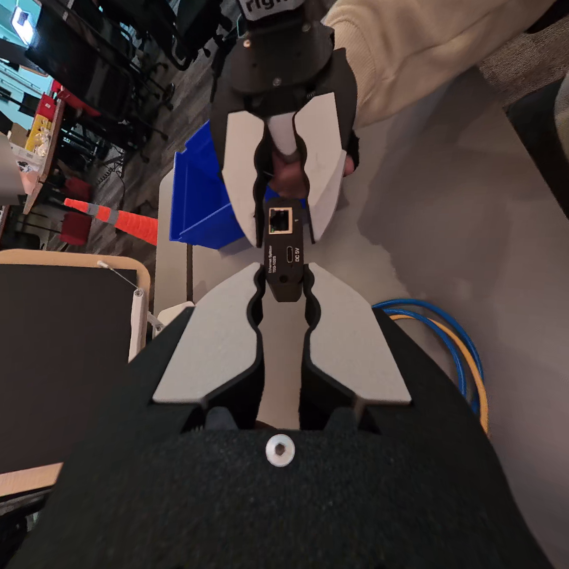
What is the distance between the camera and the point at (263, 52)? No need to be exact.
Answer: 16 centimetres
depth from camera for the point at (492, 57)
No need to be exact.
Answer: 89 centimetres
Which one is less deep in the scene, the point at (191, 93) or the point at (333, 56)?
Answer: the point at (333, 56)
